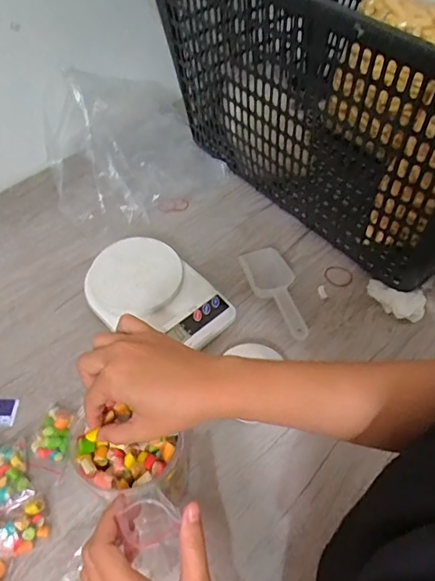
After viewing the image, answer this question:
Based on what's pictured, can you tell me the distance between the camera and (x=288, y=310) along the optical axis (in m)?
0.540

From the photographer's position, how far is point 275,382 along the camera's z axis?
0.316 meters

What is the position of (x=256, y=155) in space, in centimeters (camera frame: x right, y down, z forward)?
(5.3, -18.5, 61.9)

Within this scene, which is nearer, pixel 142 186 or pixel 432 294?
pixel 432 294

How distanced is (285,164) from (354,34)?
205 millimetres

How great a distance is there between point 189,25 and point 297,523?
0.579 meters

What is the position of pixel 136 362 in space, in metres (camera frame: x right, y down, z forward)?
(-0.057, 0.051, 0.320)

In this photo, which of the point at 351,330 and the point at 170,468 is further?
the point at 351,330

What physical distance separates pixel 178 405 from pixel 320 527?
0.728 feet

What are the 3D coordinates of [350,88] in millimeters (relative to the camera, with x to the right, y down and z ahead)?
(123, -187, 419)

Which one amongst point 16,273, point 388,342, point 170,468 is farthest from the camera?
point 16,273

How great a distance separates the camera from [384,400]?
315 millimetres

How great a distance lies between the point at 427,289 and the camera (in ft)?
1.933

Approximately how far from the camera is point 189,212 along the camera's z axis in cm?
66.4

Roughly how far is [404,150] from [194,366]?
278 millimetres

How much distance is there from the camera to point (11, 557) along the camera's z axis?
401 millimetres

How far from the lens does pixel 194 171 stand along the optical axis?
2.303 feet

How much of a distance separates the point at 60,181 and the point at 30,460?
15.35 inches

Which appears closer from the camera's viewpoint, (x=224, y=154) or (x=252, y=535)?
(x=252, y=535)

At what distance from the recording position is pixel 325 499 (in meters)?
0.438

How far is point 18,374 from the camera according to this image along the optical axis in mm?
515

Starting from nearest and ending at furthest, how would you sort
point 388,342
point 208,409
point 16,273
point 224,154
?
1. point 208,409
2. point 388,342
3. point 16,273
4. point 224,154

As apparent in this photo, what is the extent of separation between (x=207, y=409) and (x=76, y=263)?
370mm
